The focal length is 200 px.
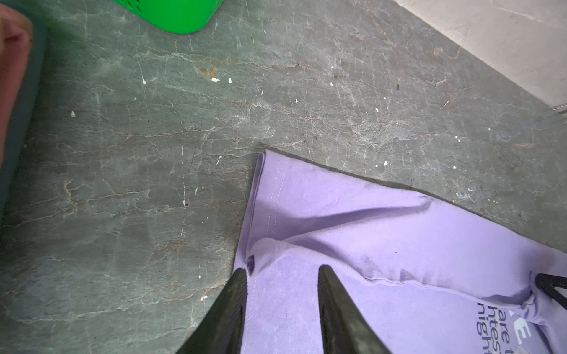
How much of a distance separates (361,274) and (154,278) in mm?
180

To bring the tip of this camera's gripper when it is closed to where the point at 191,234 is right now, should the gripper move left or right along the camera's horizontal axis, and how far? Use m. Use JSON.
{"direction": "left", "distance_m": 0.072}

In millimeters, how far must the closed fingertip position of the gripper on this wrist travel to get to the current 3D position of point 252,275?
75

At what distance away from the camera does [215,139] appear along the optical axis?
7.13 inches

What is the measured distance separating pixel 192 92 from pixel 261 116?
6.8cm

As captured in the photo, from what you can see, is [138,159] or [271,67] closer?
[138,159]

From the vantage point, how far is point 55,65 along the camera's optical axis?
15.1 centimetres

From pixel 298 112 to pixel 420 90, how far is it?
0.748ft

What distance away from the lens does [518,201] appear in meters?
0.337

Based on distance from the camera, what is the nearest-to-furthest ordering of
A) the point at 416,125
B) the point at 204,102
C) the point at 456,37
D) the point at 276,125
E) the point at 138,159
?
1. the point at 138,159
2. the point at 204,102
3. the point at 276,125
4. the point at 416,125
5. the point at 456,37

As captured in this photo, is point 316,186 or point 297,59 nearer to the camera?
point 316,186

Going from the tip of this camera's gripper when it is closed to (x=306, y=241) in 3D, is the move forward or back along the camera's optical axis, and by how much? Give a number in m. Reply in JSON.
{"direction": "forward", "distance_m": 0.092}

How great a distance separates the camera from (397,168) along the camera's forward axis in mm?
254

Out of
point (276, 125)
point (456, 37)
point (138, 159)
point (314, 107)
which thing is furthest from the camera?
point (456, 37)

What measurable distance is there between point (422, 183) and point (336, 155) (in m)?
0.134

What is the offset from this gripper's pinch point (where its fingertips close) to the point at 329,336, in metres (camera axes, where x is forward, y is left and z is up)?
(-0.029, -0.016, -0.001)

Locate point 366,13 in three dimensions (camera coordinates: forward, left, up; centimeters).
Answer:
(31.3, -13.0, 23.1)

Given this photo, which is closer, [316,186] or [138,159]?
[138,159]

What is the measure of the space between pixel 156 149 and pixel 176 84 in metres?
0.061

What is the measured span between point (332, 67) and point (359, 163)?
122 mm

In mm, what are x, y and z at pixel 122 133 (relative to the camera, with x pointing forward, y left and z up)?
(156, 127, 26)

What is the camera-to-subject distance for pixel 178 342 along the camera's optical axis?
0.451 feet

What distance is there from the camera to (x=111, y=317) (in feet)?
0.423

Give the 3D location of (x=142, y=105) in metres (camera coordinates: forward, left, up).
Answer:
(0.166, 0.119, 0.050)

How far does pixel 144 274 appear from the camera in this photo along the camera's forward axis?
0.140 metres

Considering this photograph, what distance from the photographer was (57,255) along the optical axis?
127 mm

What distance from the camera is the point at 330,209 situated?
8.05 inches
